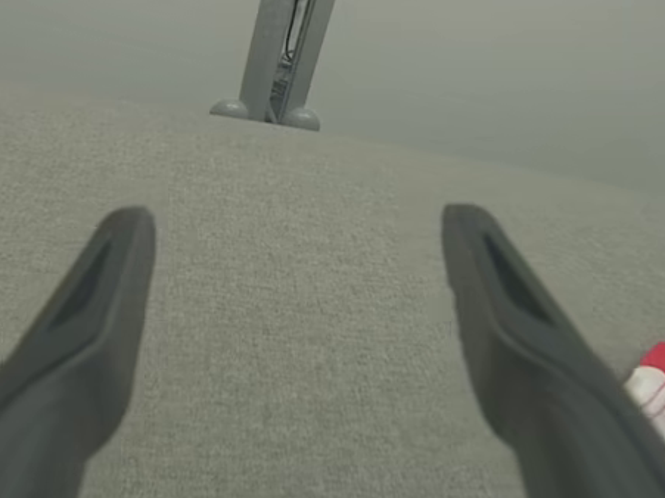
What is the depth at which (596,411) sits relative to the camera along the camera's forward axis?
7.5 cm

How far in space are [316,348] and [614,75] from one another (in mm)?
622

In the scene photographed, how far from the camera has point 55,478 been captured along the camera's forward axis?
7.6 centimetres

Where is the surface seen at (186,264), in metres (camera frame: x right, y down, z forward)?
(-0.058, 0.006, 0.293)

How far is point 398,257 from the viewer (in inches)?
13.27

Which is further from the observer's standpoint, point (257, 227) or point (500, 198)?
point (500, 198)

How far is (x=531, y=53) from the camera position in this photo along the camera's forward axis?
0.74m

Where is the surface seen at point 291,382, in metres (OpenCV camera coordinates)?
(-0.014, 0.044, 0.258)

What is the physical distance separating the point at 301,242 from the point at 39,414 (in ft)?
0.83

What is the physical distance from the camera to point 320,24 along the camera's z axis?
2.283ft

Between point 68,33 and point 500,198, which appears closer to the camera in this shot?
point 500,198

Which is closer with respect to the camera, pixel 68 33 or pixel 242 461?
pixel 242 461

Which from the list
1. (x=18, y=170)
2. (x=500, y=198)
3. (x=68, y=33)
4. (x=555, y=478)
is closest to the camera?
(x=555, y=478)

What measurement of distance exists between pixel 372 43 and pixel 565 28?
199 mm

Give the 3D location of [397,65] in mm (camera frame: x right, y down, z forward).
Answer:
(66, -187, 736)

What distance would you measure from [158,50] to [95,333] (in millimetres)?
644

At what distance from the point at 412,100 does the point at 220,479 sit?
596 millimetres

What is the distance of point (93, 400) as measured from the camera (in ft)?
0.27

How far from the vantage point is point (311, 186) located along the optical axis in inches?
14.84

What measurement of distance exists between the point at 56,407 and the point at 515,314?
50 millimetres

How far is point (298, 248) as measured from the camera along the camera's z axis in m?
0.32

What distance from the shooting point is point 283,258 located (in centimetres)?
31.4

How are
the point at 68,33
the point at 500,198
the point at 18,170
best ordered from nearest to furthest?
the point at 18,170, the point at 500,198, the point at 68,33
